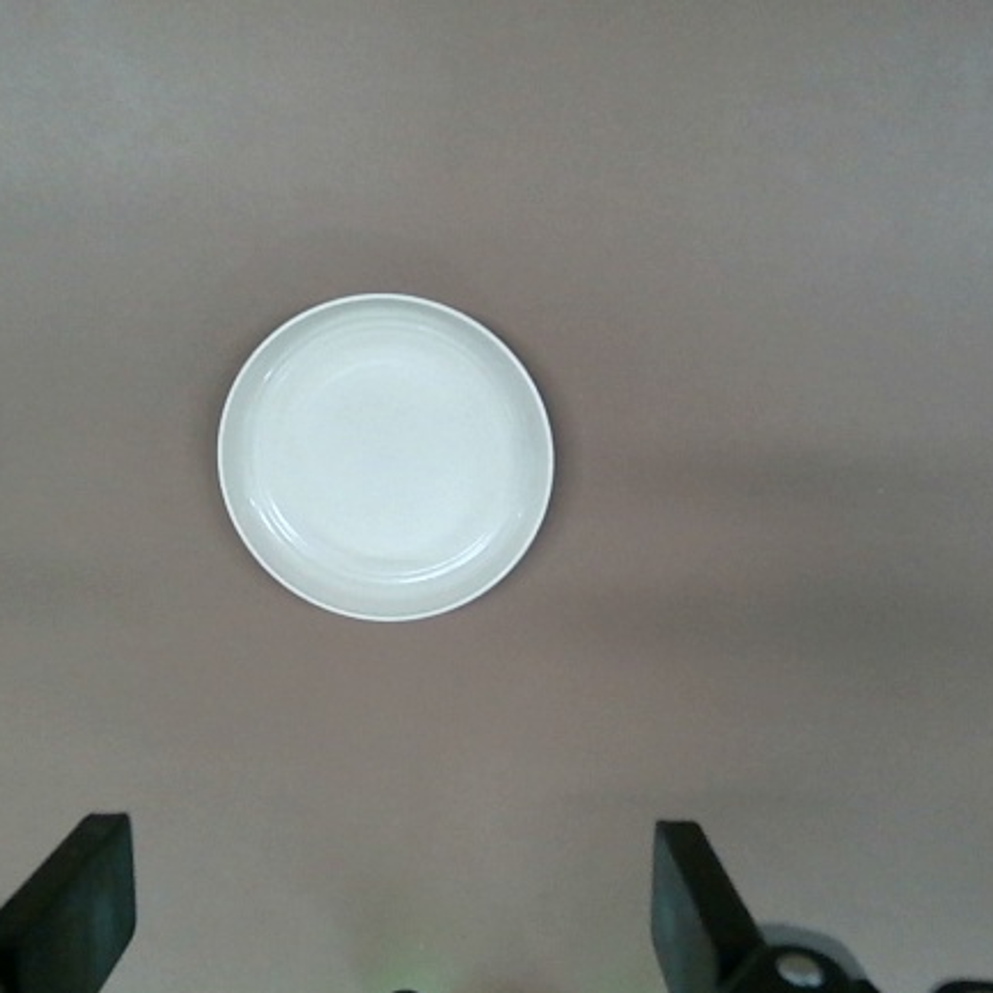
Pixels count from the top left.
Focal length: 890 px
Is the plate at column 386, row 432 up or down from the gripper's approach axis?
up
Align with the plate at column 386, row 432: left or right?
left
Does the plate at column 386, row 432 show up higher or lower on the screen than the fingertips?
higher
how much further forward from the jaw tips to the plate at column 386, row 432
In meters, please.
0.388 m
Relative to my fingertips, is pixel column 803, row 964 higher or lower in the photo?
lower
